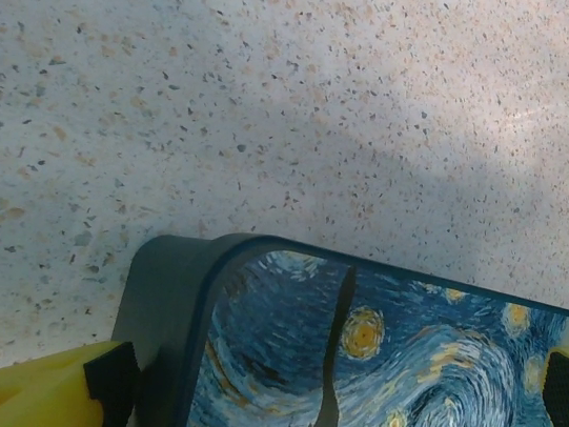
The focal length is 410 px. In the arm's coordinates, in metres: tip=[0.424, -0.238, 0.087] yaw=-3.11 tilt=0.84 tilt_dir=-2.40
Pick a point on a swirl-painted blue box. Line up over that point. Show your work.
Swirl-painted blue box: at (287, 353)
Spot straight below the gripper: (336, 366)
Offset right in the image: about -0.014 m
Offset up in the image: about 0.005 m
Image right, in the arm's axes = (cos(yaw), sin(yaw)) = (cos(-3.11), sin(-3.11)) = (-1.000, -0.032)
Image up, in the arm's axes = (-sin(yaw), cos(yaw)) = (0.032, -1.000)
Move = offset right * image right + offset up * image up = -0.014 * (-1.000, -0.032) + 0.005 * (0.032, -1.000) = (0.014, -0.005) m
Goal = tip + move = (0.424, -0.238) + (0.014, -0.005) = (0.438, -0.243) m
Distance to move = sqrt(0.014^2 + (-0.005)^2) = 0.015 m
Lined up to begin with (within 0.02 m)? 0.015 < 0.02, so yes
